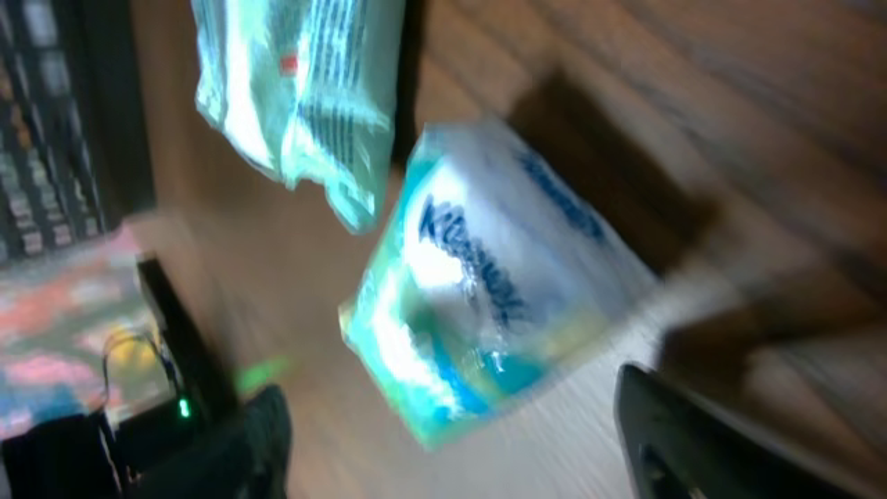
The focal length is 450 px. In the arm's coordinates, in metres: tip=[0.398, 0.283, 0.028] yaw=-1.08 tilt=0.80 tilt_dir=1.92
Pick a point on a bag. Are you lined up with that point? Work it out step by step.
Bag: at (503, 277)
Going straight down, the gripper lands at: (457, 400)
Error right in the picture ~ 0.009 m
Error up in the picture ~ 0.032 m
Picture right, in the arm's axes = (cos(yaw), sin(yaw)) = (cos(-1.08), sin(-1.08)) = (0.471, -0.882)
Picture up, in the arm's axes = (-sin(yaw), cos(yaw)) = (0.882, 0.471)
Move = error right * picture right + error up * picture up = 0.009 * (0.471, -0.882) + 0.032 * (0.882, 0.471) = (0.032, 0.007) m
Target = tip + move = (0.398, 0.283) + (0.032, 0.007) = (0.430, 0.290) m
Distance to move = sqrt(0.032**2 + 0.007**2) = 0.033 m
Lined up (within 0.02 m)? 0.033 >= 0.02, so no
